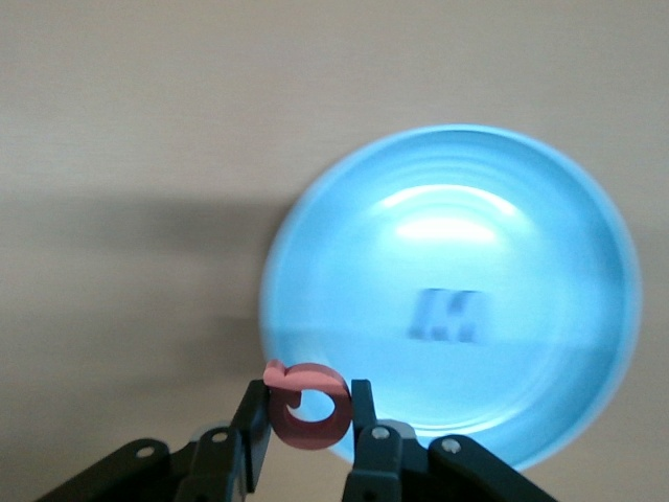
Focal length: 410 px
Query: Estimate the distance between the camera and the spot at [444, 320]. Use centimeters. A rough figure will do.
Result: The spot at [444, 320] has a depth from the camera of 23 centimetres.
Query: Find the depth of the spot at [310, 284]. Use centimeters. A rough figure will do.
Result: The distance from the camera to the spot at [310, 284] is 23 centimetres.
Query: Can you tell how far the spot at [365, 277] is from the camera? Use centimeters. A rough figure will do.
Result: In this image, the depth of the spot at [365, 277] is roughly 23 centimetres.
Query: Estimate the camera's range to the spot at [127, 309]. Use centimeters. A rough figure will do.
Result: From the viewpoint of this photo, the spot at [127, 309] is 24 centimetres away.
